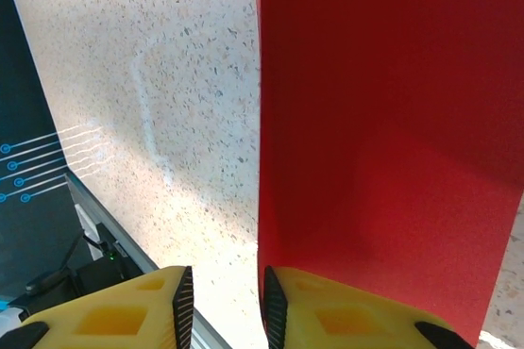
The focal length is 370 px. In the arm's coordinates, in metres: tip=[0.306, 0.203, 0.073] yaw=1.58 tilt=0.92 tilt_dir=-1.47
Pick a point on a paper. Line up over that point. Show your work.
Paper: at (382, 106)
Where the gripper would land: (380, 187)
Offset right in the picture ≈ -0.006 m
Offset up in the picture ≈ 0.029 m
Picture right, in the arm's axes = (cos(yaw), sin(yaw)) = (cos(1.58), sin(1.58)) = (-0.009, 1.000)
Picture up, in the arm's axes = (-sin(yaw), cos(yaw)) = (-1.000, -0.009)
Move = offset right * picture right + offset up * picture up = -0.006 * (-0.009, 1.000) + 0.029 * (-1.000, -0.009) = (-0.029, -0.006) m
Target = tip + move = (0.306, 0.203) + (-0.029, -0.006) = (0.277, 0.197) m
Distance to move = sqrt((-0.029)^2 + (-0.006)^2) = 0.030 m
Lined up before moving (within 0.02 m)? 0.030 >= 0.02, so no
